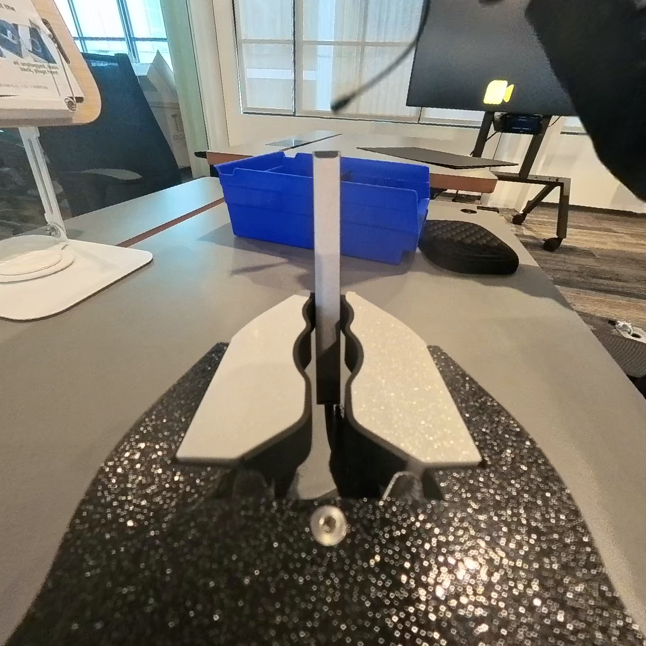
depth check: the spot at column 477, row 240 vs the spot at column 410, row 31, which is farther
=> The spot at column 410, row 31 is the farther one.
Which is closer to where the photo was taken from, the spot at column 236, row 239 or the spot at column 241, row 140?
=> Pretty sure it's the spot at column 236, row 239.
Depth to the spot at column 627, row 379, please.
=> Roughly 25.4 centimetres from the viewpoint.
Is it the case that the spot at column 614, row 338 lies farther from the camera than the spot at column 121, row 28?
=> No.
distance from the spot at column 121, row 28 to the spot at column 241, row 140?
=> It's about 184.8 centimetres.
